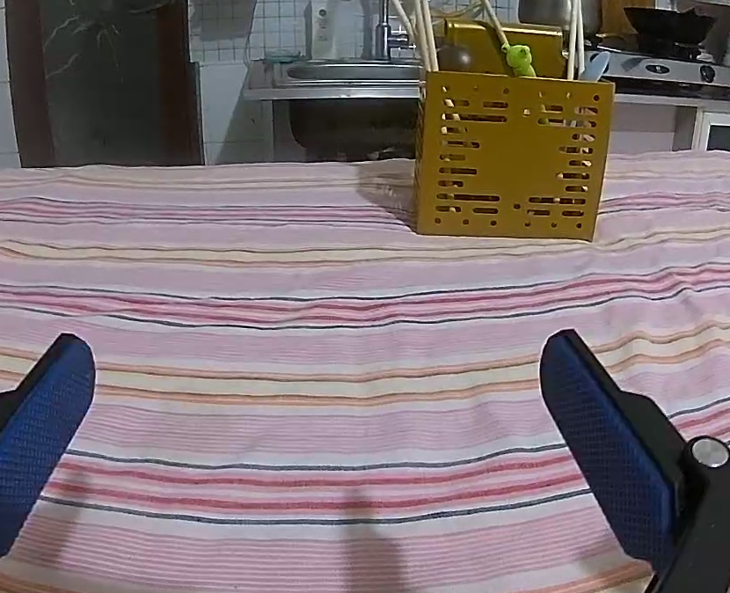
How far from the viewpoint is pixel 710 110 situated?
1.250 metres

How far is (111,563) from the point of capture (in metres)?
0.165

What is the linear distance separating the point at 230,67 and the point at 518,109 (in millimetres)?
1377

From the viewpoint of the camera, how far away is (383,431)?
0.240 m

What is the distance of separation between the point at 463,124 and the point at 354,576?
1.048 feet

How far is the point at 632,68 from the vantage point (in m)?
1.220

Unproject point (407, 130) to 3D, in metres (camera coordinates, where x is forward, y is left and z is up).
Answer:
(1.209, -0.102, 0.378)

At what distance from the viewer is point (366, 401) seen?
258 millimetres

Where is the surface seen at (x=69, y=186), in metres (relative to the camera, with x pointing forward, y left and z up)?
(0.476, 0.294, 0.100)

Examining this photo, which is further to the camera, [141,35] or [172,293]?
[141,35]

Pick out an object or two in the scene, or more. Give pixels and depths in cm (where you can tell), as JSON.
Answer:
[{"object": "sink counter", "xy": [332, 75]}, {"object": "yellow perforated utensil holder", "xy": [514, 165], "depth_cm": 40.2}, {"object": "striped table", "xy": [225, 330], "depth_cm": 30.0}]

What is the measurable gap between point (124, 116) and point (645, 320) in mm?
1678

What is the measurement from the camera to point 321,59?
4.813ft

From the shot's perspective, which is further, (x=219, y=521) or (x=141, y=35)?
(x=141, y=35)

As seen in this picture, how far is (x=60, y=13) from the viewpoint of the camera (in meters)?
1.348

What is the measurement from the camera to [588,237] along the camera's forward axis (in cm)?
43.1

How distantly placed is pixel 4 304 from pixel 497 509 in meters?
0.303

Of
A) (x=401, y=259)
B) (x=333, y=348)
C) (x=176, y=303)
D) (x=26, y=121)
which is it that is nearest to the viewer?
(x=333, y=348)
